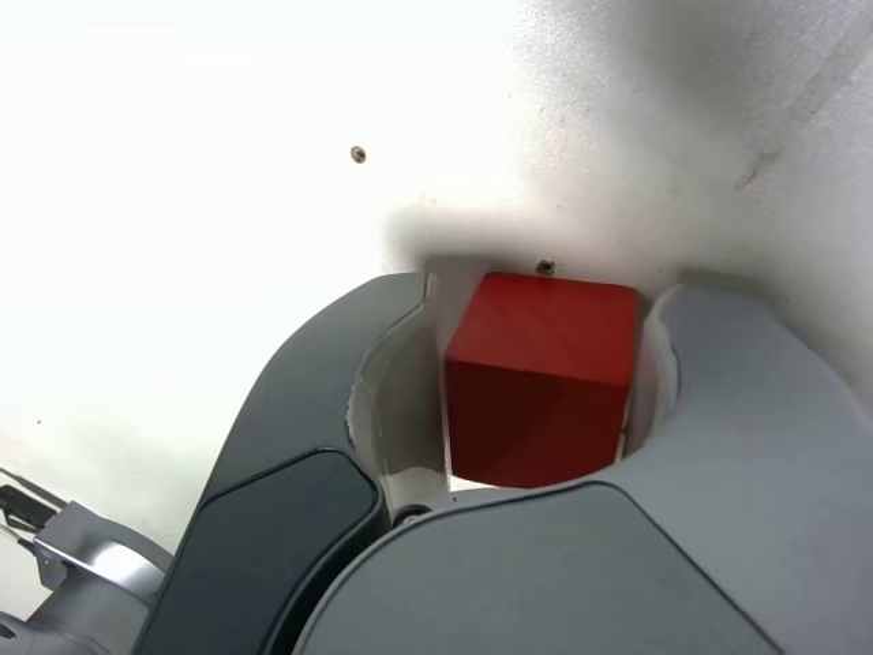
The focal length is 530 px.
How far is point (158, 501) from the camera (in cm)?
30.6
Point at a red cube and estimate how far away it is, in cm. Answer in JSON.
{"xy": [540, 348], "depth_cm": 11.7}
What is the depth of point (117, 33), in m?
0.14
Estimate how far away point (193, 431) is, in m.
0.25
